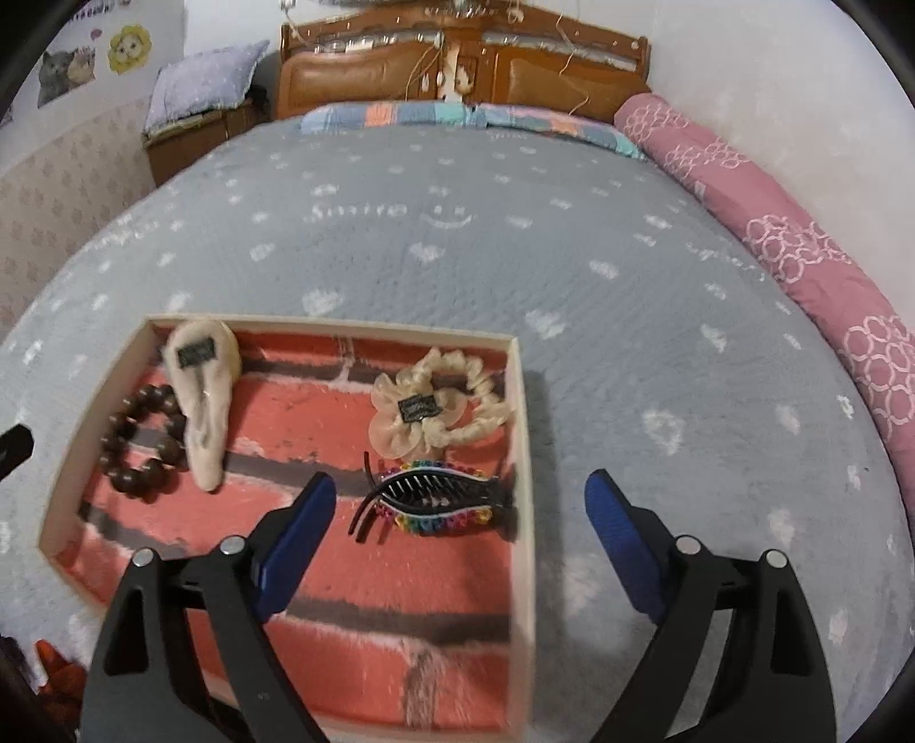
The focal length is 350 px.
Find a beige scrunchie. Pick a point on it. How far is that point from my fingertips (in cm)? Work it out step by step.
Where the fingertips would meet: pixel (461, 473), depth ≈ 12.9 cm
Beige scrunchie: pixel (395, 439), depth ≈ 20.0 cm
Ahead = object depth - fingertip depth = 20.0 - 12.9 = 7.1 cm
Right of the fingertips ≈ -3.8 cm
Down from the fingertips ≈ 0.0 cm
Straight-line distance = √(ahead² + right² + down²) = √(7.1² + (-3.8)² + 0.0²) = 8.1 cm
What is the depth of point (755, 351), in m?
0.303
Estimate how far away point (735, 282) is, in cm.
41.2
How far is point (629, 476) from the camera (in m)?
0.205
